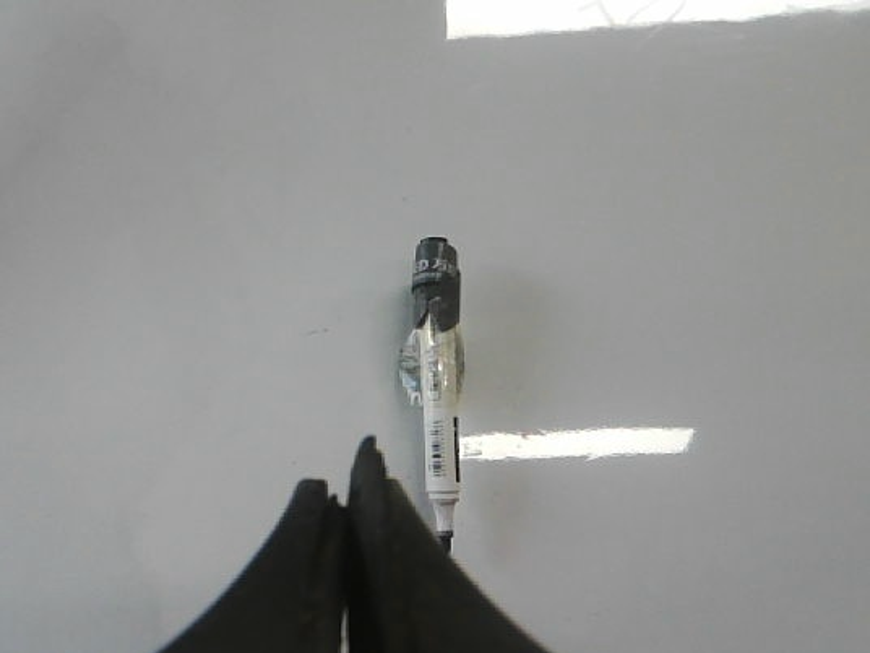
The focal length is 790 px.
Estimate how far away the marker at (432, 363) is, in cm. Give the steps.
Real size ~ 11.4 cm
Edge pixels: (432, 237), (432, 504)
Apparent size = 504 - 237 = 267 px
Depth = focal length * real size / apparent size = 790 * 11.4 / 267 = 33.7 cm
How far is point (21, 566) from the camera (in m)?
0.356
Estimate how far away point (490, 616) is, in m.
0.084
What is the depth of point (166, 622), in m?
0.350
